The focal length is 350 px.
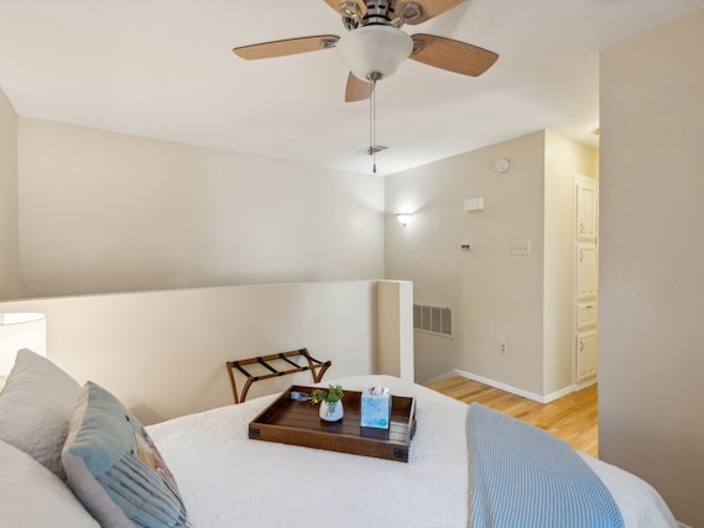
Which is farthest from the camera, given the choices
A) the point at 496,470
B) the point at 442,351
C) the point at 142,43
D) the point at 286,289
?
the point at 442,351

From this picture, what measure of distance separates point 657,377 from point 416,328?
2819 mm

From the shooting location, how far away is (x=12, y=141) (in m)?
2.53

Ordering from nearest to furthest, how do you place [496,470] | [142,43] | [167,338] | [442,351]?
[496,470] < [142,43] < [167,338] < [442,351]

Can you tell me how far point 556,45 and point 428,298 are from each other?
9.60ft

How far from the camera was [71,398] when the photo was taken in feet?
3.40

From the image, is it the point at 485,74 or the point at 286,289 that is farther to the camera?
the point at 286,289

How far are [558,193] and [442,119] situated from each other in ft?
4.41

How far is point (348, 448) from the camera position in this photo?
134cm

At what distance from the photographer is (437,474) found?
47.0 inches

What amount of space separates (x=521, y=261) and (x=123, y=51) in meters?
3.39

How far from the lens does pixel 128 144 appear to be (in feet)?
10.1

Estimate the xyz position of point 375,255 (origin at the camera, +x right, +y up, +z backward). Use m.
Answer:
(0.32, 0.12, -4.89)

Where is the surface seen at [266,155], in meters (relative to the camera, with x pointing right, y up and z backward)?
(-0.93, 1.18, -3.80)

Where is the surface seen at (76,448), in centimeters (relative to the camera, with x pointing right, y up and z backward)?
(-56, -38, -70)

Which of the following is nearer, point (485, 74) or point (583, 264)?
point (485, 74)

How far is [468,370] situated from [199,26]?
12.3 feet

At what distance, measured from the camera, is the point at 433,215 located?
166 inches

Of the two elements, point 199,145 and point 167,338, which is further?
point 199,145

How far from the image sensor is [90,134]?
115 inches

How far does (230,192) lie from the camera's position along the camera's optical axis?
3638 mm

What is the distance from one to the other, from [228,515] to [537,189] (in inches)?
131

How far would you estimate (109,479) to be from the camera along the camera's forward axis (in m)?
0.74
